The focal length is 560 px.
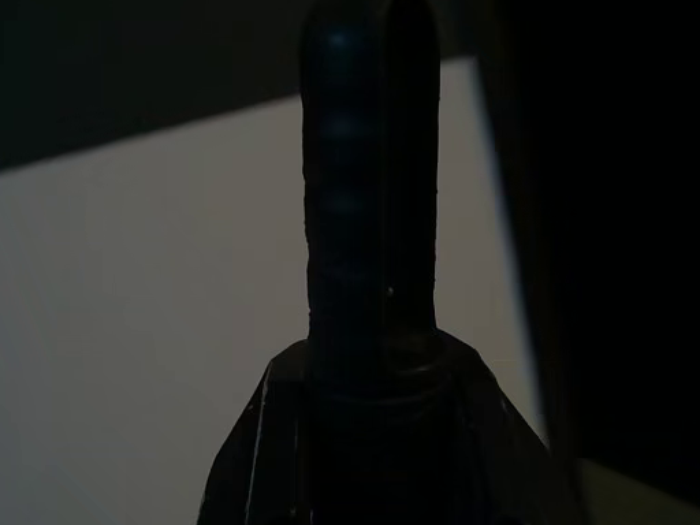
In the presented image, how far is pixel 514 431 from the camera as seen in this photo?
0.247 feet

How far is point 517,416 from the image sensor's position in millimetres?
79

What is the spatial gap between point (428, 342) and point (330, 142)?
0.030 metres

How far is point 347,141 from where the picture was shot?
64 millimetres

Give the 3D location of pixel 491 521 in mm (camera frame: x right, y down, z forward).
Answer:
(16, 30, 66)

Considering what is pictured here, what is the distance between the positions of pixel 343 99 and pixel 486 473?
1.90 inches

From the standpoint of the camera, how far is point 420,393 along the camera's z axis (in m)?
0.075

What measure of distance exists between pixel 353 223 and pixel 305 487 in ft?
0.110

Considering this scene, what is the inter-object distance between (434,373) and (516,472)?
1.5 centimetres

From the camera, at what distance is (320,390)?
76 millimetres

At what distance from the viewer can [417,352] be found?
75 mm

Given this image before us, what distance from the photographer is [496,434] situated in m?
0.074

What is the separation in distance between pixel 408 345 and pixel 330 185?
24 millimetres

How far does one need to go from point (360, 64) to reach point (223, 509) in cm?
5.4

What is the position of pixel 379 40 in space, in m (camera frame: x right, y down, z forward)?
(0.003, -0.025, 0.062)

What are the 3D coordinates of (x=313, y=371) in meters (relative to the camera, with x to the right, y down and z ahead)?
(-0.005, 0.015, 0.075)

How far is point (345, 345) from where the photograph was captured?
0.071 meters

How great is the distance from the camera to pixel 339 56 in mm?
63
